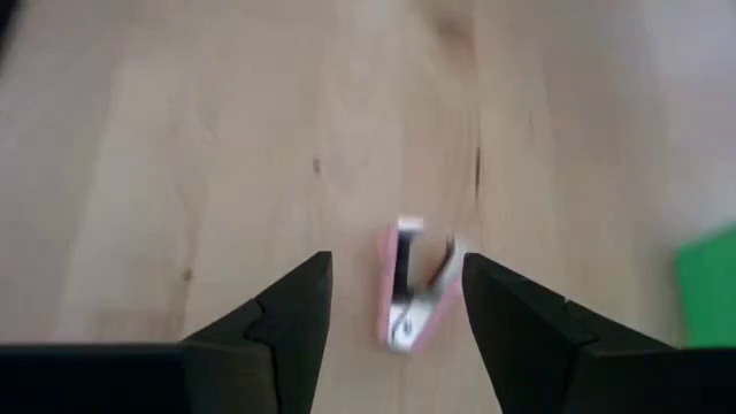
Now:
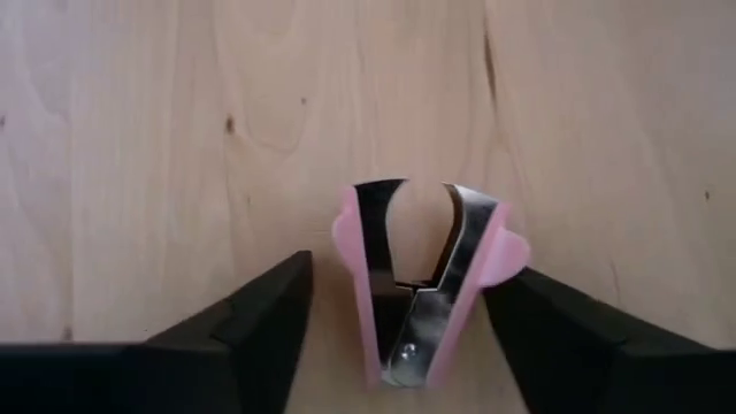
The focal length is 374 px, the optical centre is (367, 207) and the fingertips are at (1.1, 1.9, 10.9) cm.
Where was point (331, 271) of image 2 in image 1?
[368, 266]
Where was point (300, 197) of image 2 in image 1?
[354, 222]
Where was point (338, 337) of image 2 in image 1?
[364, 308]
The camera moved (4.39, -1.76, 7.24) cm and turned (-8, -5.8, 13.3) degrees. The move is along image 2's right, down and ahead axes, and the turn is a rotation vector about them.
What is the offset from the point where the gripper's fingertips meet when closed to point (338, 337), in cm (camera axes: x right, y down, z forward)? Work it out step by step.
Match in image 1: (364, 308)
Lens distortion: small
Without the rotation = (364, 308) rotated by (8, 5.8, -13.3) degrees = (418, 248)
Disparity in y = 248 - 337 = -89 px
Pixels from centre = 248 - 207 = 41 px
Depth = (focal length * move down - pixels from centre * move ahead) / disparity = (374 * (-1.76) - 41 * 7.24) / (-89) = (-658.24 - 296.84) / (-89) = -955.08 / (-89) = 10.7 cm
Right of the camera = (x - centre x) * depth / focal length = (338 - 367) * 10.7 / 374 = -0.8 cm
Down from the camera = (y - centre y) * depth / focal length = (337 - 207) * 10.7 / 374 = 3.7 cm
Offset = (right, down, depth) - fingertips = (-0.8, 3.7, 10.7) - (1.1, 1.9, 10.9) = (-1.9, 1.8, -0.2) cm
Between the fingers? maybe
